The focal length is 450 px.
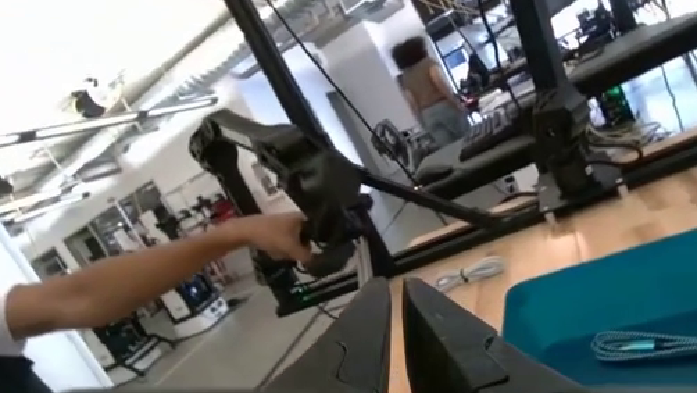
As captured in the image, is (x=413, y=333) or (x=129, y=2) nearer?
(x=413, y=333)

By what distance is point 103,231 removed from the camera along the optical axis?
15.405 feet

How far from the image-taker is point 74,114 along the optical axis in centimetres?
441.7

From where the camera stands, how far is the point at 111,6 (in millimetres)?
3650

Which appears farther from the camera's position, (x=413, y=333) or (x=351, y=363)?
(x=413, y=333)

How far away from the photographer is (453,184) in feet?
3.457

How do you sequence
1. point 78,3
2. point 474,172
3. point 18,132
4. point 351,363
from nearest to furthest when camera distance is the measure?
point 351,363 < point 474,172 < point 78,3 < point 18,132

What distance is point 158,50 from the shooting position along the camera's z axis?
457.8 cm

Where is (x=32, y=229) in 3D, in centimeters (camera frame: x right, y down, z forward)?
(-320.8, 34.1, 460.0)

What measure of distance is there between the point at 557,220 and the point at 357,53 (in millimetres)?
4544

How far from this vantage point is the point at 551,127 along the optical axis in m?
0.656

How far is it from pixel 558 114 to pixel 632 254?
0.318 m

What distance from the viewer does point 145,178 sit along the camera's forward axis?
4911mm

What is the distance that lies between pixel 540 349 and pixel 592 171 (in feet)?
1.286

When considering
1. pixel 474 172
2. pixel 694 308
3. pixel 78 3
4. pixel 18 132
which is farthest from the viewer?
pixel 18 132

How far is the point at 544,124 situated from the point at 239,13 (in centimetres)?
54.1

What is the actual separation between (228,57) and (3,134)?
213.0cm

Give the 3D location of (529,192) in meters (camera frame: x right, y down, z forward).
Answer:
(0.350, -0.008, 0.862)

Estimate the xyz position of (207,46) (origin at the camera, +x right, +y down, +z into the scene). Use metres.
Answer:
(-1.460, -1.554, 4.775)

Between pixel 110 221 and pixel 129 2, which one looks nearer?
pixel 129 2

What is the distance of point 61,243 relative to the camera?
15.186 feet

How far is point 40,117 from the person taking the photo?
167.78 inches

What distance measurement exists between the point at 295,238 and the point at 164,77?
16.136 ft
